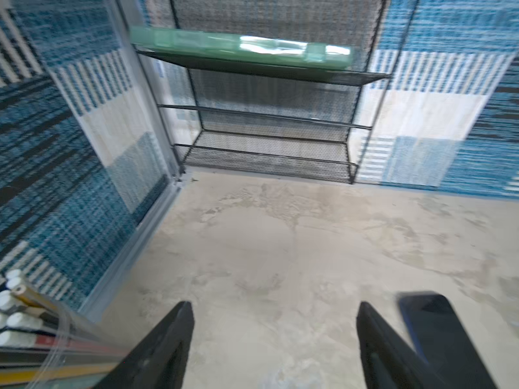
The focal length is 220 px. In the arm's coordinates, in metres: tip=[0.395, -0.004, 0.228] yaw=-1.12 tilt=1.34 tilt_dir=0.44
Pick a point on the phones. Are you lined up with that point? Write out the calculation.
Phones: at (429, 324)
Going straight down, the gripper lands: below the image
Error right in the image ≈ 0.198 m
Error up in the image ≈ 0.067 m
Image right, in the arm's axes = (cos(yaw), sin(yaw)) = (cos(-1.12), sin(-1.12)) = (0.436, -0.900)
Image up, in the arm's axes = (-sin(yaw), cos(yaw)) = (0.900, 0.436)
Move = error right · image right + error up · image up = 0.198 · (0.436, -0.900) + 0.067 · (0.900, 0.436) = (0.147, -0.149) m
New position = tip + move = (0.395, -0.004) + (0.147, -0.149) = (0.542, -0.153) m
Length of the move = √(0.147² + (-0.149)²) = 0.209 m
Lined up (within 0.02 m)? 0.209 ≥ 0.02, so no
